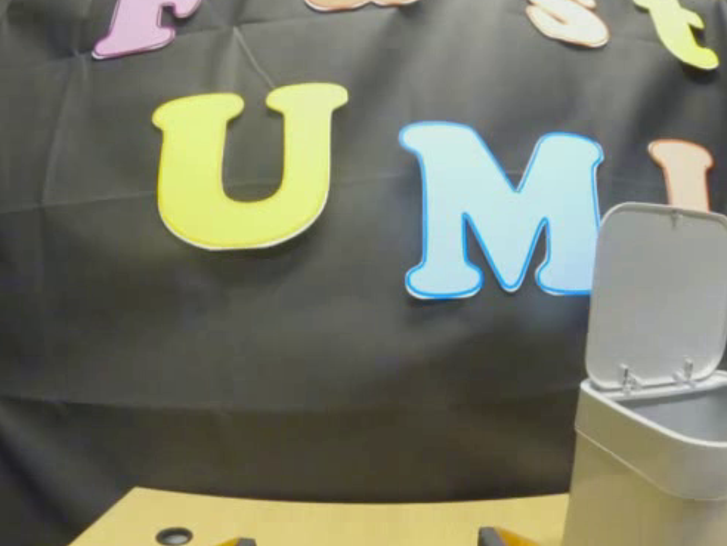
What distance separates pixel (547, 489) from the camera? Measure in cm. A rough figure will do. 74 cm
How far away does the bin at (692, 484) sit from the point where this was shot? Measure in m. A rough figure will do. 0.25 m
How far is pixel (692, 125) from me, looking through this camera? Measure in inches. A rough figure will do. 31 in
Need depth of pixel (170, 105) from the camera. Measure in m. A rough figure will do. 0.76 m
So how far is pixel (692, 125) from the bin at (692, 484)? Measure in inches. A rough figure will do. 35 in
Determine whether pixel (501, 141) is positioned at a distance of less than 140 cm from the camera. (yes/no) Yes
